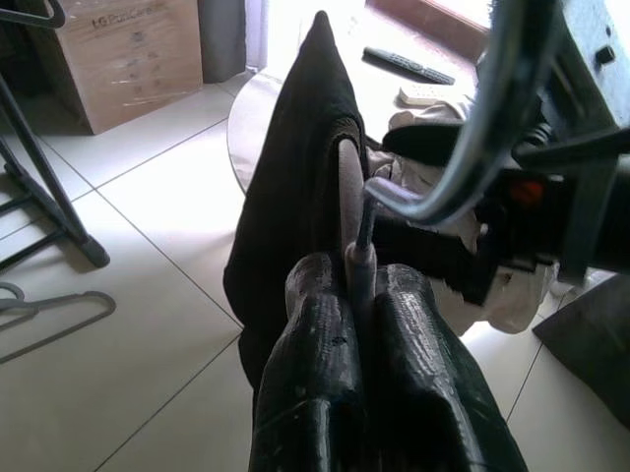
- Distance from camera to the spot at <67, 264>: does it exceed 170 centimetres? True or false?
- False.
